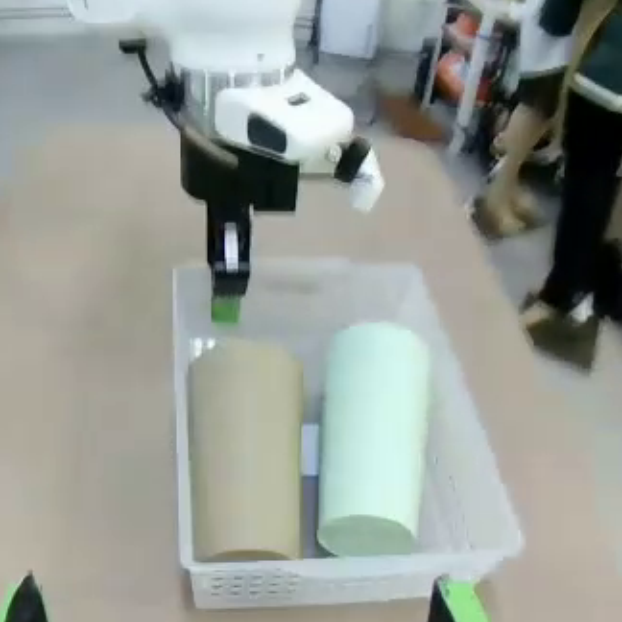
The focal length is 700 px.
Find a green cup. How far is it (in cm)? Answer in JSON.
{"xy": [375, 440], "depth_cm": 44.7}
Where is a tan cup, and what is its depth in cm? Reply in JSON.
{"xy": [246, 448], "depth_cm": 43.9}
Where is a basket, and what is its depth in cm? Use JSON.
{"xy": [342, 576], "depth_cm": 39.7}
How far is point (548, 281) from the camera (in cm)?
207.1
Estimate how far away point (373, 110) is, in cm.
310.4
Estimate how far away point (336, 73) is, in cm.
341.9
